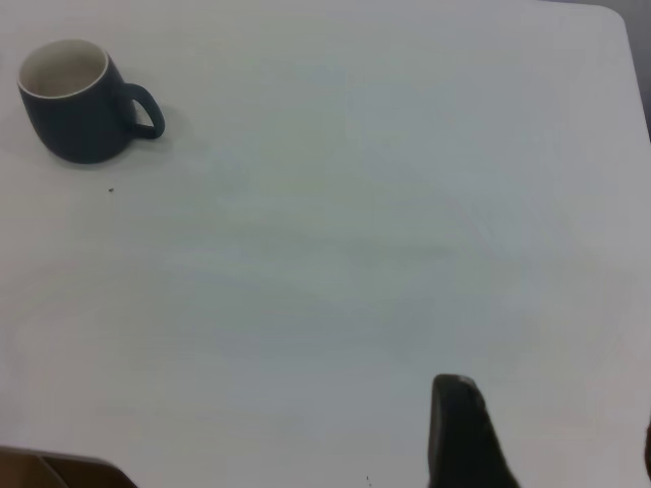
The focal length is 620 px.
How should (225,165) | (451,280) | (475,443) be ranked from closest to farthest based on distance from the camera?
(475,443), (451,280), (225,165)

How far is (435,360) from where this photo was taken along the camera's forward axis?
492mm

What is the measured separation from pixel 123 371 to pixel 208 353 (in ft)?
0.218

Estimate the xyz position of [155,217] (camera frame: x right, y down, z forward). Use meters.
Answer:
(-0.152, -0.030, 0.572)

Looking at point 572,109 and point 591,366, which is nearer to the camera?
point 591,366

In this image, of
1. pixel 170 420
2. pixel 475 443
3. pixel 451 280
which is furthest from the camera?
pixel 451 280

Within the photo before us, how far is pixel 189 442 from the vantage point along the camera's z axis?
459mm

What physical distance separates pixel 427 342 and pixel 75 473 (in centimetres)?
28.1

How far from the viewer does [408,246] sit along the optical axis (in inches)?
21.72

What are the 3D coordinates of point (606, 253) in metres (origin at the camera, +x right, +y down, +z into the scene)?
(0.251, 0.004, 0.546)

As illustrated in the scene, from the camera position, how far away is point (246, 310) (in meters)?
0.519

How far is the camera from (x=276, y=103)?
65.0 centimetres

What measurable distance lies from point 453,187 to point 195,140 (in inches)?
10.16

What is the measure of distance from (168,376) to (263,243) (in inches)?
5.61

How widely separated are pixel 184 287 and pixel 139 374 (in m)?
0.083

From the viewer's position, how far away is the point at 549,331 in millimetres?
505

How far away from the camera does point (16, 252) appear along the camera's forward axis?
0.552 m

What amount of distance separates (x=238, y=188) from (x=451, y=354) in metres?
0.250

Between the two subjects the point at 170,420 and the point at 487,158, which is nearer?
the point at 170,420

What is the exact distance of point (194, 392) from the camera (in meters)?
0.480

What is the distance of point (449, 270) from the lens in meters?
0.538

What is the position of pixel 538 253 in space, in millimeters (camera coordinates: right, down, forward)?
(192, 4, 546)

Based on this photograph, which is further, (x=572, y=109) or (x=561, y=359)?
(x=572, y=109)
